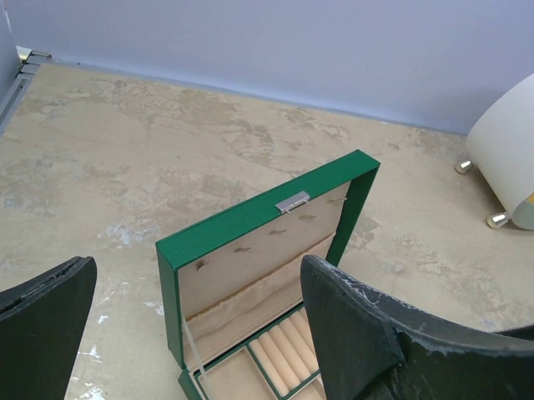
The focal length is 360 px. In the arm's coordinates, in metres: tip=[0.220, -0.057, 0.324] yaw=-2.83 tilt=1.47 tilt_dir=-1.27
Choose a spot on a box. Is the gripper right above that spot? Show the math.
Box: at (238, 332)
Where the gripper would land: (160, 391)
Error right in the image ~ 0.076 m
Error up in the image ~ 0.050 m
Image right, in the arm's axes = (cos(yaw), sin(yaw)) = (cos(-2.83), sin(-2.83)) = (-0.952, -0.307)
Image up, in the arm's axes = (-sin(yaw), cos(yaw)) = (0.307, -0.952)
Move = error right * image right + error up * image up = 0.076 * (-0.952, -0.307) + 0.050 * (0.307, -0.952) = (-0.057, -0.071) m
New position = tip + move = (0.220, -0.057) + (-0.057, -0.071) = (0.163, -0.128) m
Distance to move = sqrt((-0.057)**2 + (-0.071)**2) = 0.091 m
Lined up (within 0.02 m)? 0.091 >= 0.02, so no
